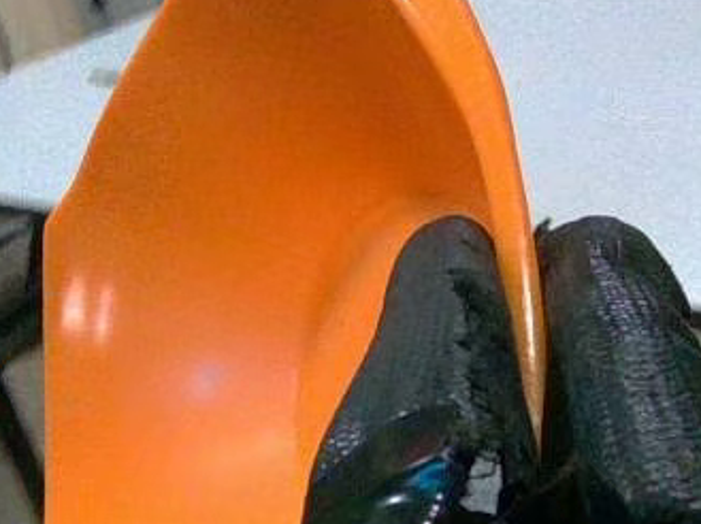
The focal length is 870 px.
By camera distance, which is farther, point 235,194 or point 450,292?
point 235,194

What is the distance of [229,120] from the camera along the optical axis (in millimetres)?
180

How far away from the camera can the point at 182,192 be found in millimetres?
197

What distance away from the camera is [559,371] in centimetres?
7.2

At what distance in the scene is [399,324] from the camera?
0.07m

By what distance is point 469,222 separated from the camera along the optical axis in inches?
3.33

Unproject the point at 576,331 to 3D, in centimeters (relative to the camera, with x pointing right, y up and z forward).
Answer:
(1.9, -0.6, 7.2)

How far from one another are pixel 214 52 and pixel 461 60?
3.59 inches

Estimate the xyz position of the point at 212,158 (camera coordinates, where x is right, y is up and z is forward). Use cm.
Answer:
(-2.9, 2.2, 18.9)

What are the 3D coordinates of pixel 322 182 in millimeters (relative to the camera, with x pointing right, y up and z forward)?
(-6, 16, 176)

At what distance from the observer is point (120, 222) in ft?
0.67

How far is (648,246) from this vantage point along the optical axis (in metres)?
0.08

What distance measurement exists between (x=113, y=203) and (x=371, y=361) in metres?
0.14

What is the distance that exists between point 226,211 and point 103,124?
0.03 metres

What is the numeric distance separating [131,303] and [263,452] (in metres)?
0.05

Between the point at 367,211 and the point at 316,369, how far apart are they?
3.8cm

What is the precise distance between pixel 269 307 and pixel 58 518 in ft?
0.21

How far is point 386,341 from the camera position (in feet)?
0.24

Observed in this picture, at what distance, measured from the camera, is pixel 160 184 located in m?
0.20
